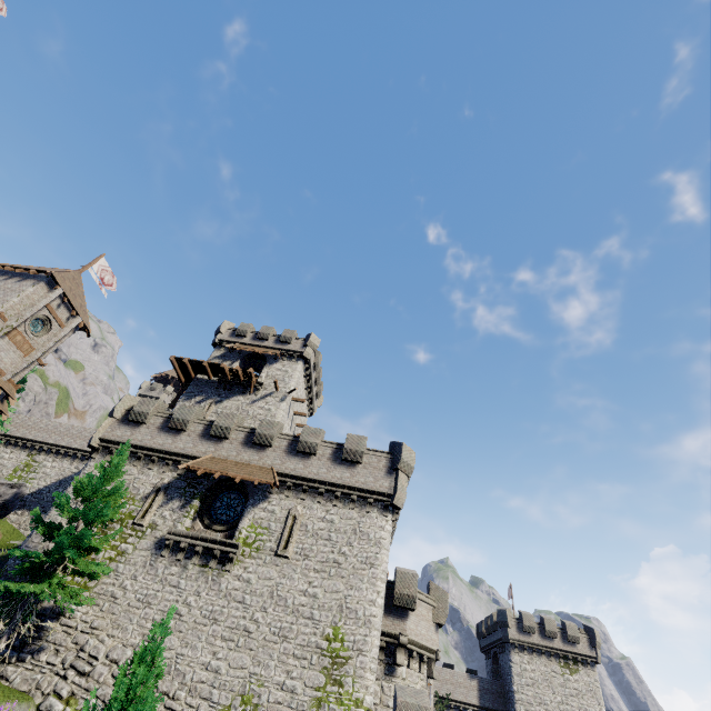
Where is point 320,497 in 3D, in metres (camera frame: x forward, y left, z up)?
(21.47, 2.11, -8.55)

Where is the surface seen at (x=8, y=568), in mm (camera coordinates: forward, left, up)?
(18438, 18005, -11034)

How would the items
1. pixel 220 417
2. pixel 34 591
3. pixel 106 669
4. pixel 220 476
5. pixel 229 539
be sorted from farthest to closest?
pixel 220 417 > pixel 220 476 > pixel 229 539 > pixel 106 669 > pixel 34 591

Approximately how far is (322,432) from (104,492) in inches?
475

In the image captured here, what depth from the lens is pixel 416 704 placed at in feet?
45.6

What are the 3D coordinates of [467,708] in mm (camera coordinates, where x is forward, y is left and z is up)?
(40094, -12592, -39781)

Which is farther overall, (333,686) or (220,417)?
(220,417)

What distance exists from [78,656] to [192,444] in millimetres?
10778

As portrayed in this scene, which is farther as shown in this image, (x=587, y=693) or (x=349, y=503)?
(x=587, y=693)

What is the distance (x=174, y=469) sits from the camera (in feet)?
74.0

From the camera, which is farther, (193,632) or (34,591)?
(193,632)

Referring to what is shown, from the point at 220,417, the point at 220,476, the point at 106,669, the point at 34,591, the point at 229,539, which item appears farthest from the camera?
the point at 220,417

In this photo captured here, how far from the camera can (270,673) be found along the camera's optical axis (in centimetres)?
1580

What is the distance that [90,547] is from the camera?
1700cm

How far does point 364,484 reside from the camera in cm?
2173

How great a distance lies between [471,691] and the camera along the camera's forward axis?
4097 cm

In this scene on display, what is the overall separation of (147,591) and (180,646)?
3212mm

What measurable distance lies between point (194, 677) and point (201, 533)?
6.29 metres

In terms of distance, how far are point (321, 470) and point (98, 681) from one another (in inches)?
518

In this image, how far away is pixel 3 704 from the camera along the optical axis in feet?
43.8

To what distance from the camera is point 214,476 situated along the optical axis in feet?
68.5

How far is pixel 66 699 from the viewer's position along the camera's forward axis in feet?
47.8

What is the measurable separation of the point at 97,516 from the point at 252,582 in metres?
8.15
